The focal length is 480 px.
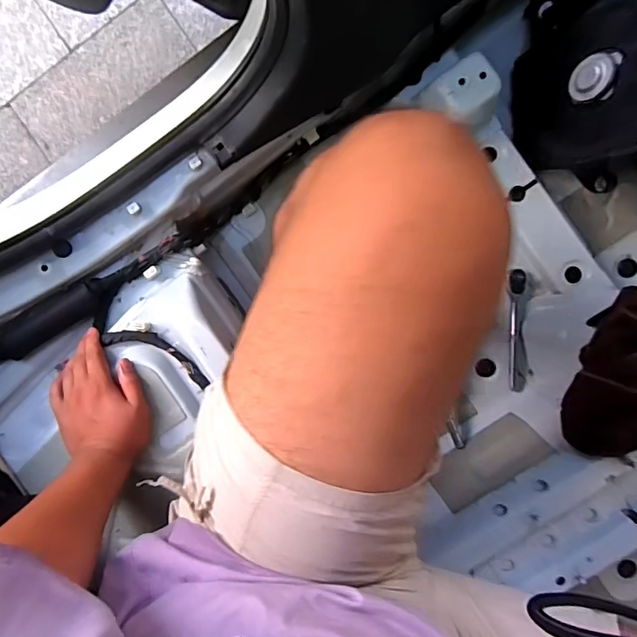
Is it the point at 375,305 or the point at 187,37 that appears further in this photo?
the point at 187,37

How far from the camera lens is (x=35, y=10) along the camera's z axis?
38.20 inches

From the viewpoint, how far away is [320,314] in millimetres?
269

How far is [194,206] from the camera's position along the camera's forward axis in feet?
2.20

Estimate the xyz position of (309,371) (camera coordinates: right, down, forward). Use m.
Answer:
(-0.007, 0.031, 0.278)

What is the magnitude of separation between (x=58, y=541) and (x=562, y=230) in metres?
0.78

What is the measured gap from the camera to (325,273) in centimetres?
26.6

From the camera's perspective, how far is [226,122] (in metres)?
0.61

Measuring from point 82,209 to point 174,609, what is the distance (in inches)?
19.54

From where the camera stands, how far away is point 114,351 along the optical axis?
589mm

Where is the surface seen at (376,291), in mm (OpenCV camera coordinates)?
(27, -13, 252)

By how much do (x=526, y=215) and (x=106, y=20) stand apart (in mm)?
930

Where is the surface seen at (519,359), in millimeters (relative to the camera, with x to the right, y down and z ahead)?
(310, 68, 814)

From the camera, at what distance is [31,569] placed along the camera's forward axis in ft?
1.01

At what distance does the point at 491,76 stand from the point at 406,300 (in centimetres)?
56.4

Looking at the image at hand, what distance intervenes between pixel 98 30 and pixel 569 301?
1.05 meters

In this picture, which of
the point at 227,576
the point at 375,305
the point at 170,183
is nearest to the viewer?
the point at 375,305

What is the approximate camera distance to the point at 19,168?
3.202 ft

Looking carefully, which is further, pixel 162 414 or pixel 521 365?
pixel 521 365

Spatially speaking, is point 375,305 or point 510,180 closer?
point 375,305

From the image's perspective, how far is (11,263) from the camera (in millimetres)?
570

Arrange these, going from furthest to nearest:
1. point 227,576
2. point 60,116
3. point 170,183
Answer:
point 60,116
point 170,183
point 227,576

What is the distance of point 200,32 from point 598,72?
74.1 centimetres
